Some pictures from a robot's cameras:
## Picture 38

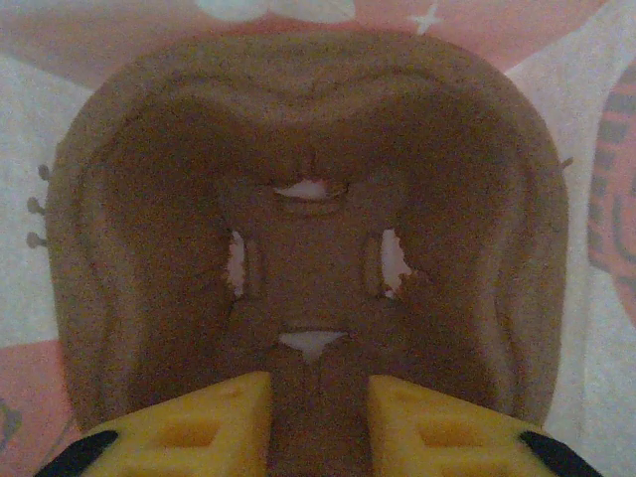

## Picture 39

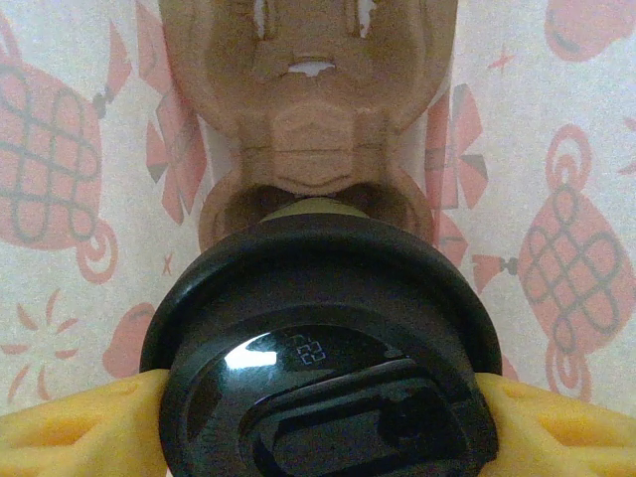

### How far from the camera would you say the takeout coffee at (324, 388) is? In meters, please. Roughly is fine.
In this image, the depth of the takeout coffee at (324, 388) is roughly 0.07 metres.

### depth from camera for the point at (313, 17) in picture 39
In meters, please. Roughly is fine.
The point at (313, 17) in picture 39 lies at roughly 0.16 metres from the camera.

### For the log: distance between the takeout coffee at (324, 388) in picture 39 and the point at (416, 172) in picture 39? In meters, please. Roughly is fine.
The real-world distance between the takeout coffee at (324, 388) in picture 39 and the point at (416, 172) in picture 39 is approximately 0.15 metres.

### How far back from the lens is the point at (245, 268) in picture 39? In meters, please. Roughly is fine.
From the lens, the point at (245, 268) in picture 39 is about 0.08 metres away.

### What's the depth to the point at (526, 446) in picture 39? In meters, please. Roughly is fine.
The point at (526, 446) in picture 39 is at a depth of 0.06 metres.

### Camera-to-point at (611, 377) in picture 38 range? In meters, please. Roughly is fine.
The camera sees the point at (611, 377) in picture 38 at a depth of 0.13 metres.

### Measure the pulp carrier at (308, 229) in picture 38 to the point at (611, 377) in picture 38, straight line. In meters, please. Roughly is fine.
Measured in 3D, the distance from the pulp carrier at (308, 229) in picture 38 to the point at (611, 377) in picture 38 is 0.11 metres.

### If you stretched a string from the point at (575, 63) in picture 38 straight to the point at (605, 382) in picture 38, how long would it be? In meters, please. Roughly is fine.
distance from the point at (575, 63) in picture 38 to the point at (605, 382) in picture 38 is roughly 0.10 metres

